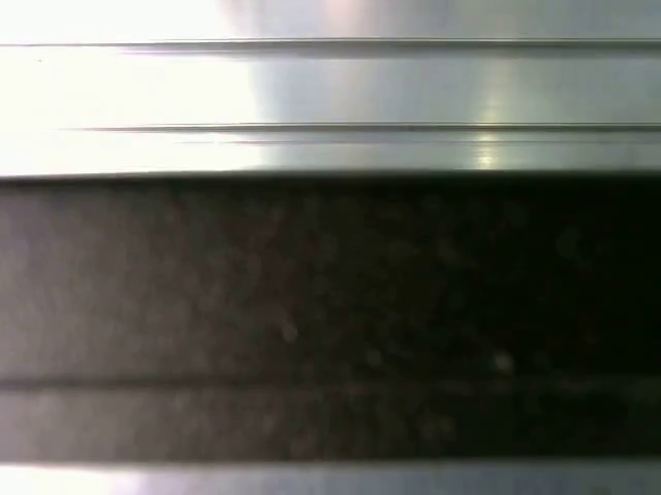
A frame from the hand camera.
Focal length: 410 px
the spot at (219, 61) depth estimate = 19.4cm
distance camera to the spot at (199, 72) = 19.5cm
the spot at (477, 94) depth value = 19.4cm
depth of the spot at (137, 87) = 19.7cm
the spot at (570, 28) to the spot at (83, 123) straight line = 23.6cm
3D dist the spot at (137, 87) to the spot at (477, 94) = 16.4cm
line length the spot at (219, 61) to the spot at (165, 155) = 5.2cm
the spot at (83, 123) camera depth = 19.7cm
